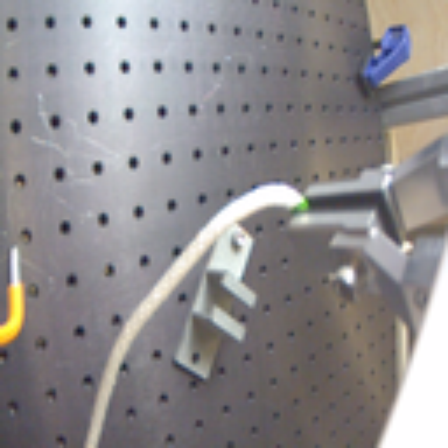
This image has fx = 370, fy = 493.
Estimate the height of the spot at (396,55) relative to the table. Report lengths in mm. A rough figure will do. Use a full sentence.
Relative to the table, the height of the spot at (396,55) is 33 millimeters.
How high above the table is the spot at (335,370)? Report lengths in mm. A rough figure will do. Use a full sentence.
Measured up from the table, the spot at (335,370) is at 0 millimeters.
